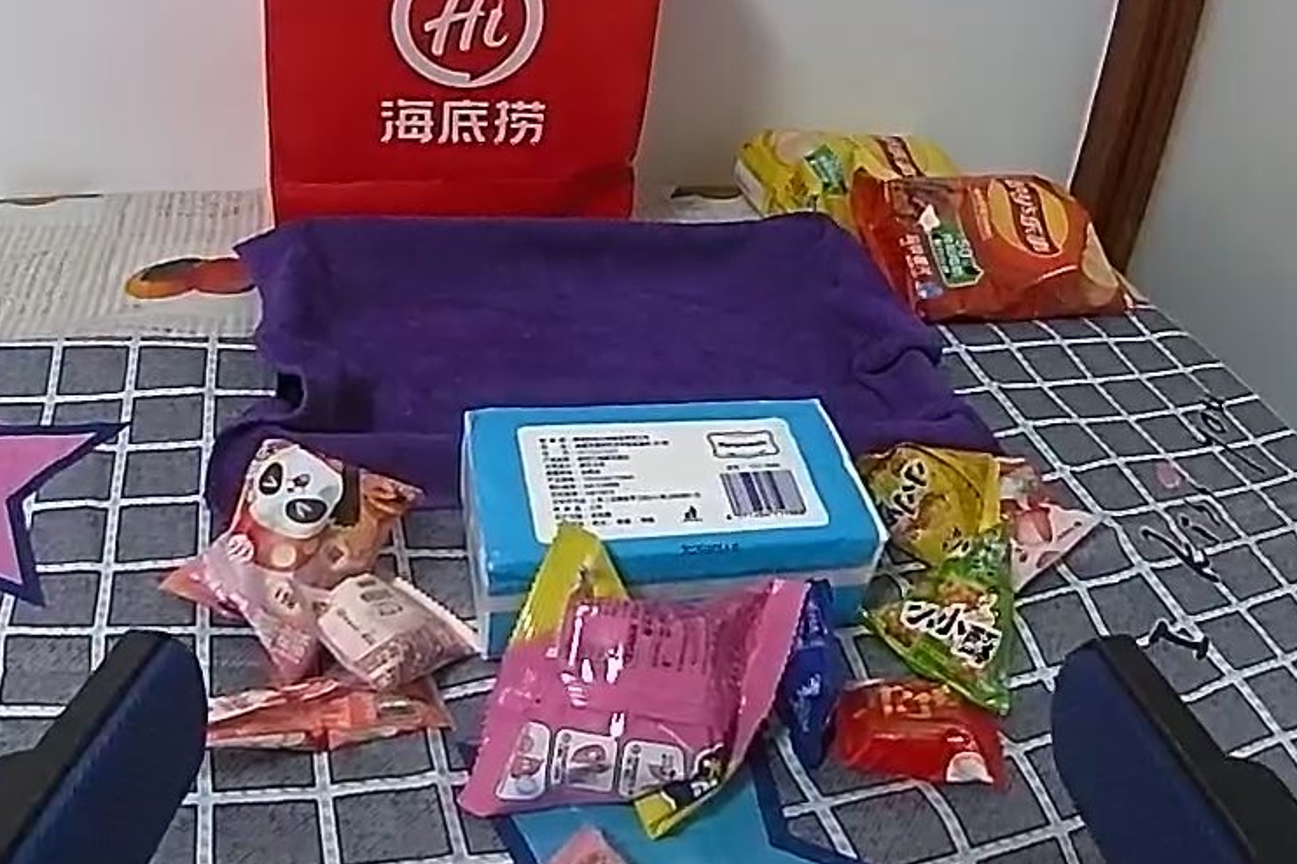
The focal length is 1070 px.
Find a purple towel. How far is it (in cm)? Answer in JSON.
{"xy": [579, 315], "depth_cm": 60.7}
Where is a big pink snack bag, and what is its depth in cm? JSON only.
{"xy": [631, 684], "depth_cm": 33.1}
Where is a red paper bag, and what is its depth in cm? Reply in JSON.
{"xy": [469, 2], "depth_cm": 56.9}
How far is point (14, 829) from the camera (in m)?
0.070
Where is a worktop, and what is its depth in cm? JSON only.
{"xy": [1172, 455], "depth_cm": 56.7}
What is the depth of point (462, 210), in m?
0.645
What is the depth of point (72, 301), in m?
0.566
